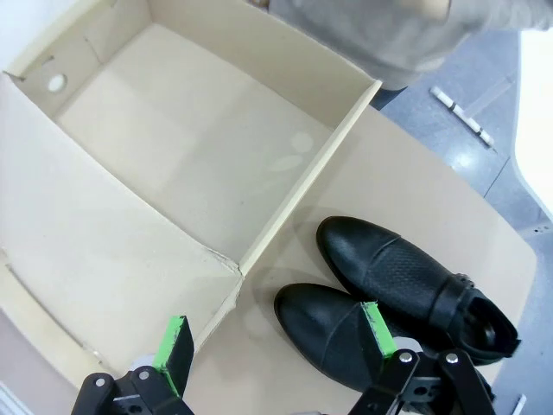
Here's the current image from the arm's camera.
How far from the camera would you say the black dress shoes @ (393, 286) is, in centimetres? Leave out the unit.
29.1
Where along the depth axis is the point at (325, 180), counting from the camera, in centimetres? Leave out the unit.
36.4
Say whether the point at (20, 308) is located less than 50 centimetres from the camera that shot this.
yes
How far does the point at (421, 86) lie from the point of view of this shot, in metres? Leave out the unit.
1.487
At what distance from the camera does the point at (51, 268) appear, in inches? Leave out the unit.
10.1
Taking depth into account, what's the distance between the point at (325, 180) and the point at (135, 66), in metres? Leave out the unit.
0.295
